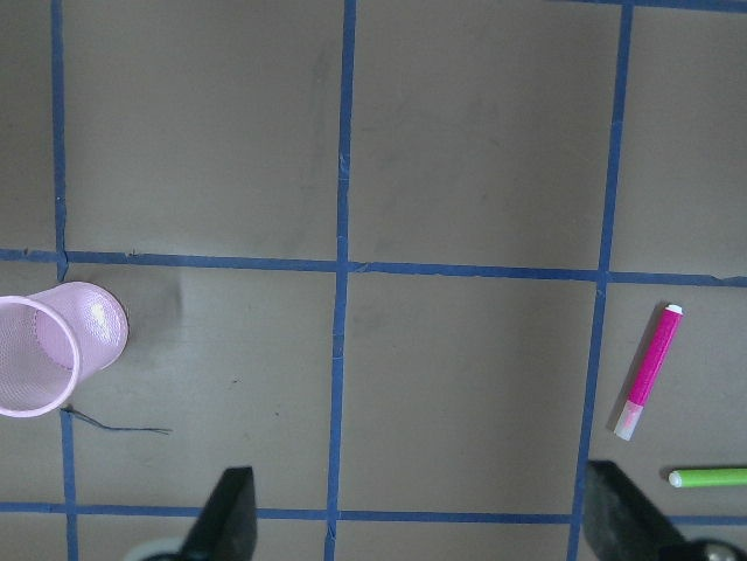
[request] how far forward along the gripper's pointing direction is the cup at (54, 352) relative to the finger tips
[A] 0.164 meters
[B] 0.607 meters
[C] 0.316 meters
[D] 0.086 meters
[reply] C
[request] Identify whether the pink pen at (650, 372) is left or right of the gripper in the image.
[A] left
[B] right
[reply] B
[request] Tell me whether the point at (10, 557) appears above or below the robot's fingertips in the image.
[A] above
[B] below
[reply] B
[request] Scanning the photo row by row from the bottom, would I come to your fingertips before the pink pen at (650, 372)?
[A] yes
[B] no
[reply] A
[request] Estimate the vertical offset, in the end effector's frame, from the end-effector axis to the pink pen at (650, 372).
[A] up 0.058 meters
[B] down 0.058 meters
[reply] B
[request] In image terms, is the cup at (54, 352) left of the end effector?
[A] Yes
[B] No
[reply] A
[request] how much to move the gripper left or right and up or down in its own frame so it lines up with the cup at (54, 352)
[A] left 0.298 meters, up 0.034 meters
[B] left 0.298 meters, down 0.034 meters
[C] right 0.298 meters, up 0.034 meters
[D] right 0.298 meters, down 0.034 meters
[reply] B
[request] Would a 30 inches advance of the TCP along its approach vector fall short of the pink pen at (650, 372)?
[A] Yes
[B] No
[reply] B
